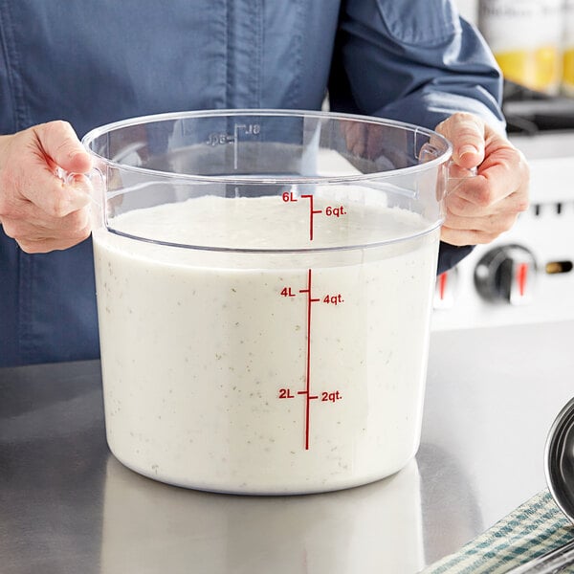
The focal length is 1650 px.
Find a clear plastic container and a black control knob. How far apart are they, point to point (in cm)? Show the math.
Clear plastic container: at (265, 294), depth: about 95.7 cm
Black control knob: at (506, 275), depth: about 168.2 cm
Offset in the image plane: about 23.8 cm
Depth offset = 168.2 - 95.7 = 72.5 cm
Straight-line distance = sqrt(offset in the image plane^2 + depth offset^2) = sqrt(23.8^2 + 72.5^2) = 76.3 cm
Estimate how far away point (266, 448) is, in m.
0.991
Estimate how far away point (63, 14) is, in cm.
126.2
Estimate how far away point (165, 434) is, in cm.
100.8
